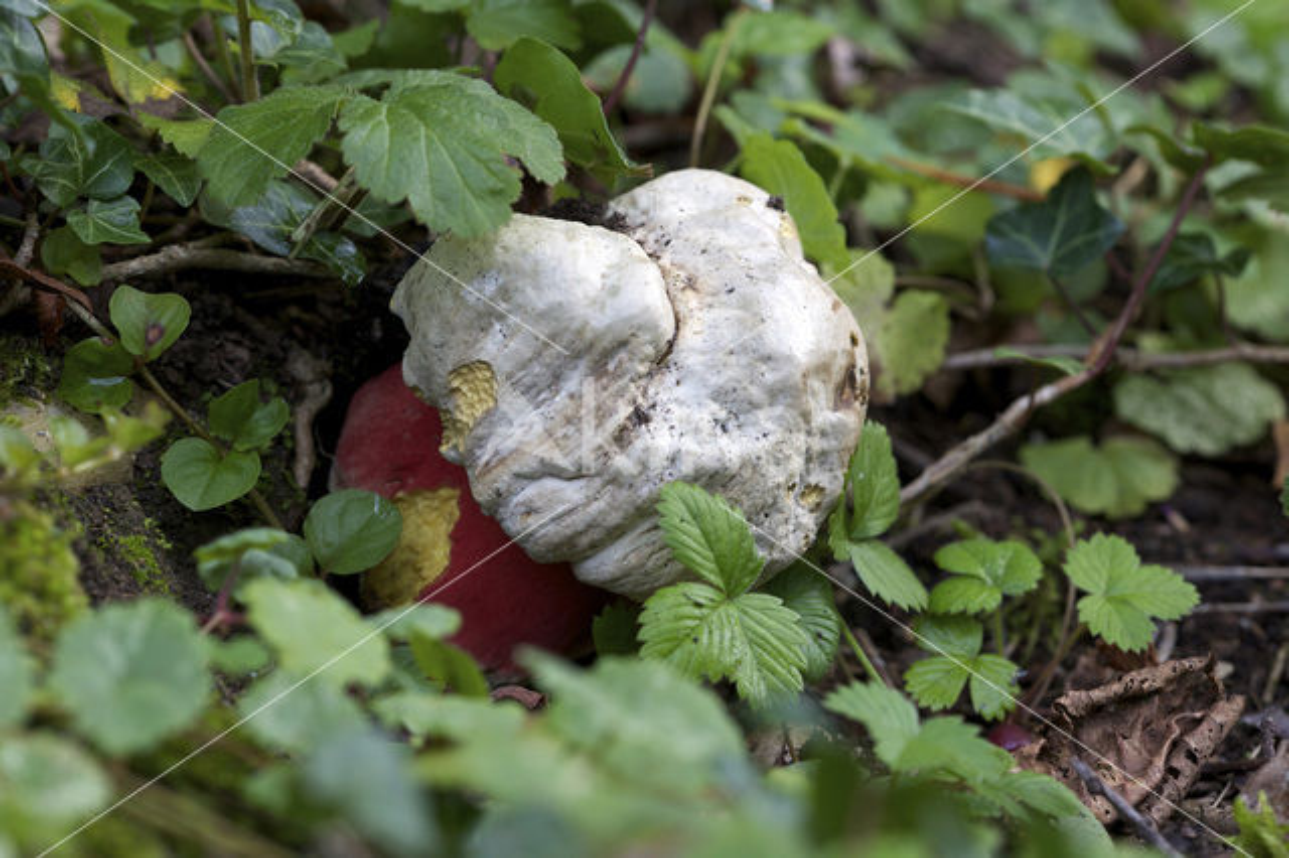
### For the spot at pixel (589, 19) and the white mushroom cap, which is farther from the camera?
The spot at pixel (589, 19).

### Measure how far the green leaf at (448, 150) and the thin twig at (210, 260) are from each other.
10.5 centimetres.

### depth from camera for the thin twig at (210, 260)
52.2 centimetres.

### Say whether the spot at pixel (589, 403) is located less than 100 centimetres from the camera that shot this. (yes/no)
Yes.

